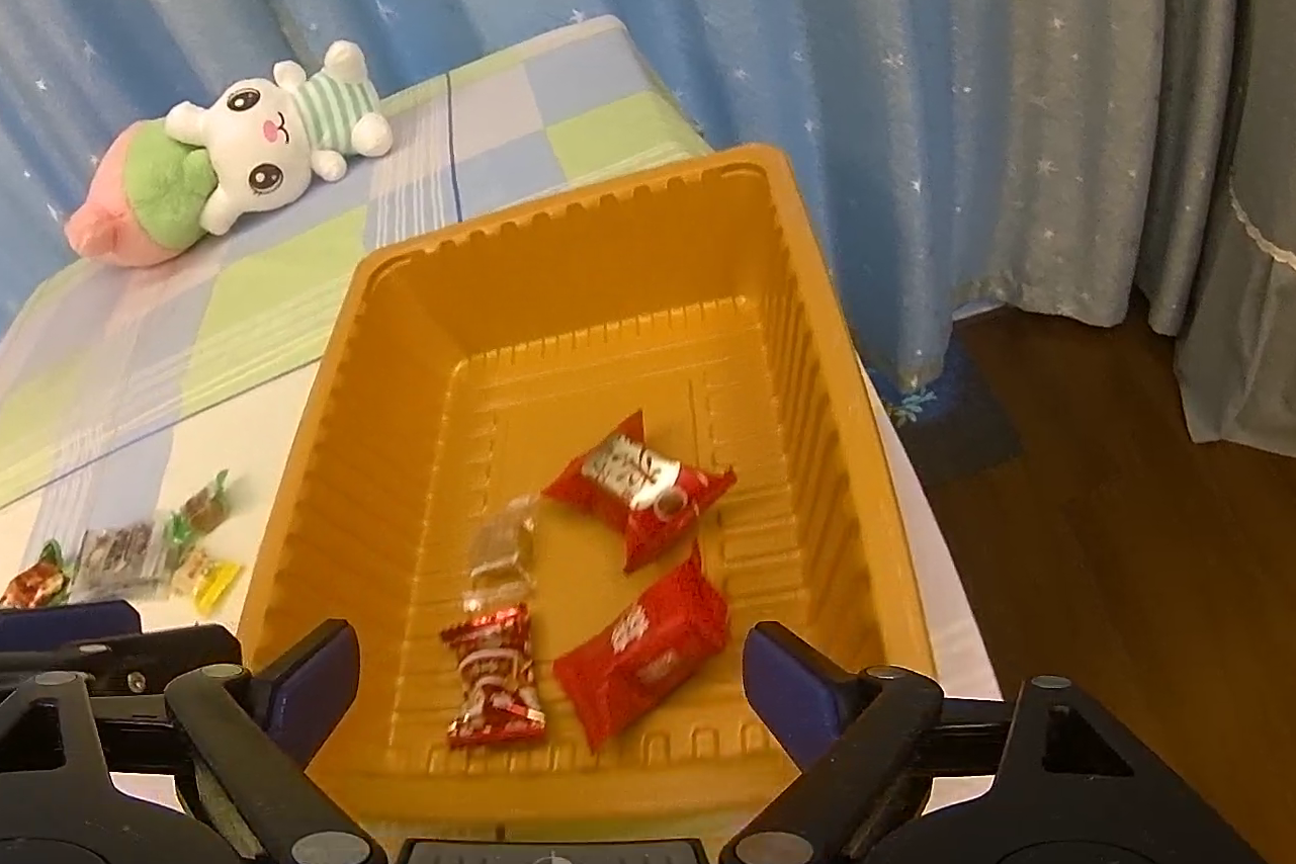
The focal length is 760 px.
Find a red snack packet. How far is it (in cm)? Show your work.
Pixel: (652, 499)
Edge pixels: (597, 445), (687, 529)
Apparent size = √((687 - 597)² + (529 - 445)²) = 123 px
Real size ≈ 4.5 cm
Depth = focal length · real size / apparent size = 760 · 4.5 / 123 = 27.8 cm
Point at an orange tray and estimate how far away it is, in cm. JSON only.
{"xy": [489, 348], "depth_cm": 38.7}
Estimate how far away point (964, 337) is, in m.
1.181
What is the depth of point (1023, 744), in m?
0.067
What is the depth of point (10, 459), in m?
0.546
